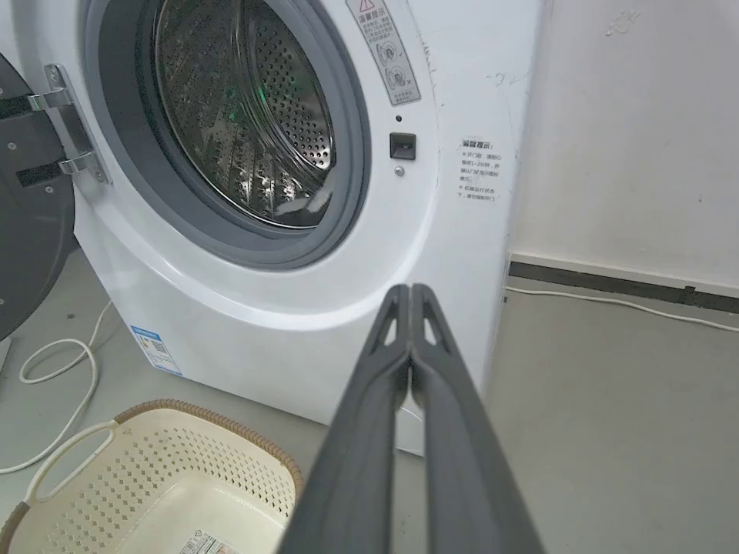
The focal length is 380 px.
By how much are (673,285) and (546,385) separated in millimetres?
387

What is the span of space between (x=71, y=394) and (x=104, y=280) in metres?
0.297

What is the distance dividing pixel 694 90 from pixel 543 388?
57.2cm

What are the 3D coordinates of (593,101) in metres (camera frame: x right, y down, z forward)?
(0.408, -0.322, 0.644)

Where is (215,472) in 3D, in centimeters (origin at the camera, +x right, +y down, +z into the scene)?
(-22.7, 28.8, 57.0)

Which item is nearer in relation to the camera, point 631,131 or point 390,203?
point 390,203

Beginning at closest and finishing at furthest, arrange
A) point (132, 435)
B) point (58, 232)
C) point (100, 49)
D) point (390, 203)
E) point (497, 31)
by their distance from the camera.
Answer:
1. point (497, 31)
2. point (390, 203)
3. point (100, 49)
4. point (58, 232)
5. point (132, 435)

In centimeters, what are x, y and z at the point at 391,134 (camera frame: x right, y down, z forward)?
(1.8, -11.9, 31.0)

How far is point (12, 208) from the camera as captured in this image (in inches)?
17.37

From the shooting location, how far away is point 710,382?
24.41 inches

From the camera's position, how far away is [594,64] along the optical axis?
0.611m

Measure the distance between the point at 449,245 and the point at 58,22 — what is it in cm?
46.2

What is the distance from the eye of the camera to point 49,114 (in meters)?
0.445

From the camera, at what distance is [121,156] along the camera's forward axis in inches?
18.25

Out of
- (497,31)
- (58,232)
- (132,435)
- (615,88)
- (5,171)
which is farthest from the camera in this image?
(615,88)

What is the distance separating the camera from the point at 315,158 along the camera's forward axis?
452 mm

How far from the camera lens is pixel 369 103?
305 millimetres

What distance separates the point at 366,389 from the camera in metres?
0.075

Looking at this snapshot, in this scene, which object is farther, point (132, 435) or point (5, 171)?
point (132, 435)

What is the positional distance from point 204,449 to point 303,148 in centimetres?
43.7

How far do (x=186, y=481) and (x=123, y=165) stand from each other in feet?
1.494

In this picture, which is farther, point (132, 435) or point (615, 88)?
point (615, 88)

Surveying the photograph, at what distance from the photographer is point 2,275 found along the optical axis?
46.3cm
